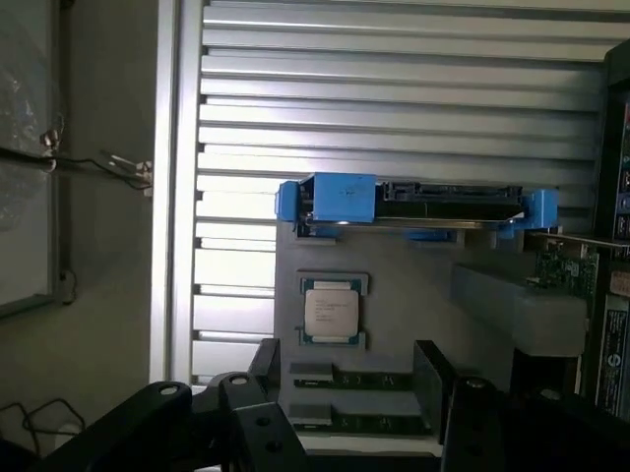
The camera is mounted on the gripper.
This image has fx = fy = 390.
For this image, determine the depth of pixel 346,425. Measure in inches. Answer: Close to 12 in.
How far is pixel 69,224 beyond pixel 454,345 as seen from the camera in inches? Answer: 33 in farther.
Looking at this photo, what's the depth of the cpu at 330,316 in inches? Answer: Roughly 12 in from the viewpoint.
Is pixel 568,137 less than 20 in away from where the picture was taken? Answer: Yep
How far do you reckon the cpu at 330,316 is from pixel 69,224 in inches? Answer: Looks like 45 in.
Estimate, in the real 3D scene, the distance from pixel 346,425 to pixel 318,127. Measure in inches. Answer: Around 10 in.
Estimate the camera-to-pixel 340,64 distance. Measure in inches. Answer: It's 12 in away.
